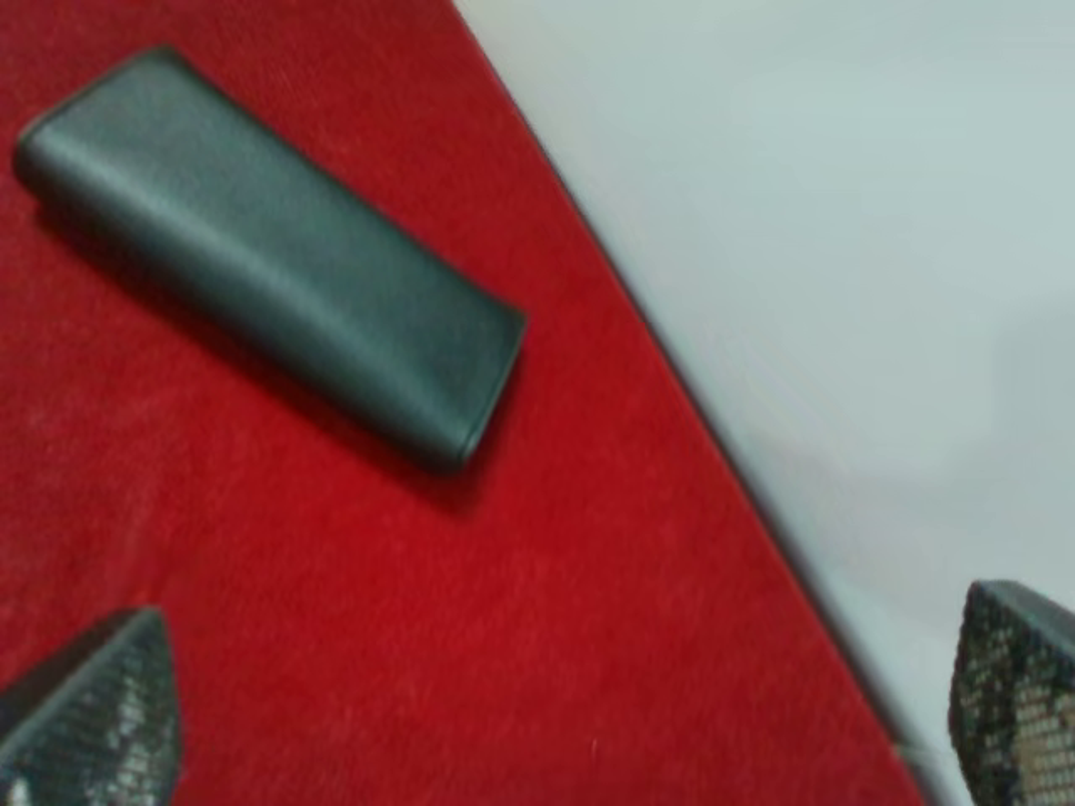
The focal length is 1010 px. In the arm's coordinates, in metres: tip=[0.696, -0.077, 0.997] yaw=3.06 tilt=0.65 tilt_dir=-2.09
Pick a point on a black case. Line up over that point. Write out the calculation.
Black case: at (271, 252)
Going straight down, the gripper lands at: (326, 629)
Offset right in the picture ≈ -0.026 m
Offset up in the picture ≈ 0.127 m
Picture right, in the arm's axes = (cos(yaw), sin(yaw)) = (cos(3.06), sin(3.06)) = (-0.997, 0.082)
Picture up, in the arm's axes = (-sin(yaw), cos(yaw)) = (-0.082, -0.997)
Move = offset right × picture right + offset up × picture up = -0.026 × (-0.997, 0.082) + 0.127 × (-0.082, -0.997) = (0.016, -0.129) m
New position = tip + move = (0.696, -0.077) + (0.016, -0.129) = (0.712, -0.206) m
Length of the move = √(0.016² + (-0.129)²) = 0.130 m
Lined up already (within 0.02 m)? 0.130 ≥ 0.02, so no
